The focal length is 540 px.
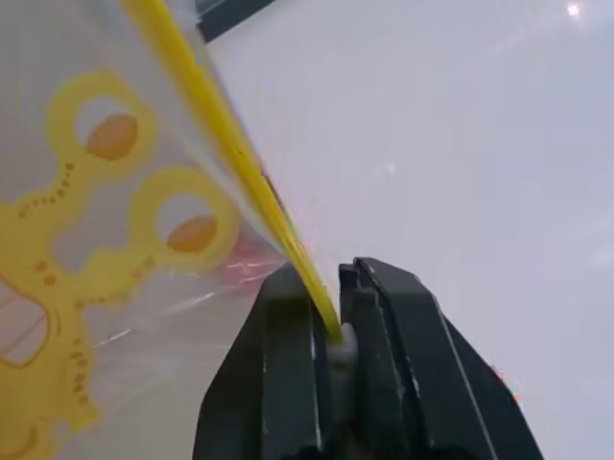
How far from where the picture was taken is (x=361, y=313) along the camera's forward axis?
79 mm

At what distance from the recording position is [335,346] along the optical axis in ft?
0.245

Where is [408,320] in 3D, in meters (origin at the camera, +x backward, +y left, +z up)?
(-0.075, -0.014, -0.012)

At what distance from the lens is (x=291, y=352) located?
69 millimetres

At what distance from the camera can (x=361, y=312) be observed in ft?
0.259

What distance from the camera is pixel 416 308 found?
0.078 metres

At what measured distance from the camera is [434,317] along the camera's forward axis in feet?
0.250

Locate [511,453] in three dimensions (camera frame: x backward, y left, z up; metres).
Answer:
(-0.062, -0.023, -0.025)

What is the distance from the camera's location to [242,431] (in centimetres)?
6.3

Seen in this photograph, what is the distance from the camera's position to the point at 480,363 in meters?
0.072

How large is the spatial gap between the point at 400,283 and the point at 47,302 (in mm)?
94

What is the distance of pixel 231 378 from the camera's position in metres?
0.068

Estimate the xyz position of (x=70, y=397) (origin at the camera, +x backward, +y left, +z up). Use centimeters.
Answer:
(-13.5, 6.0, -4.3)
